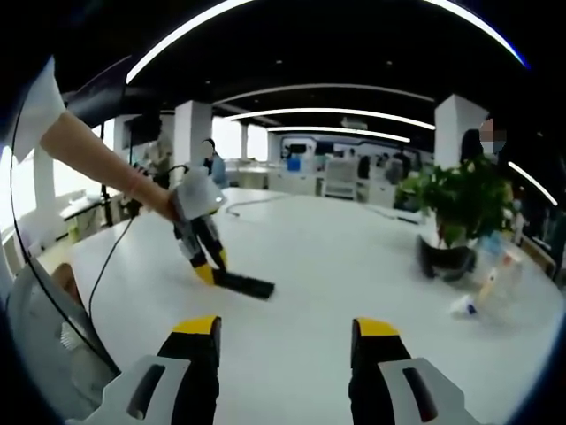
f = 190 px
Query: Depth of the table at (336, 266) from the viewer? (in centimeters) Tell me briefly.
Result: Relative to the camera, the table at (336, 266) sits at a depth of 41.5 centimetres.
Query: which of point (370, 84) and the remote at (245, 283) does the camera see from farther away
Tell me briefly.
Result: Of point (370, 84) and the remote at (245, 283), the more remote from the camera is point (370, 84).
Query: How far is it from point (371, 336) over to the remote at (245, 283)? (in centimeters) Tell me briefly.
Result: distance from point (371, 336) to the remote at (245, 283) is roughly 28.1 centimetres
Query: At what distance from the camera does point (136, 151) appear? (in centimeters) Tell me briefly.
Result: Point (136, 151) sits 132.7 centimetres from the camera.
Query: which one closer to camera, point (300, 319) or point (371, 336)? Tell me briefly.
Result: From the camera's viewpoint, the closer of point (300, 319) and point (371, 336) is point (371, 336).
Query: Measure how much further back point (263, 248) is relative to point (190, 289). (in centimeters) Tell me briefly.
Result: The distance from the camera to point (263, 248) exceeds that to point (190, 289) by 17.4 centimetres.
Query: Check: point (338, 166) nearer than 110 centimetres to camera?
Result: no
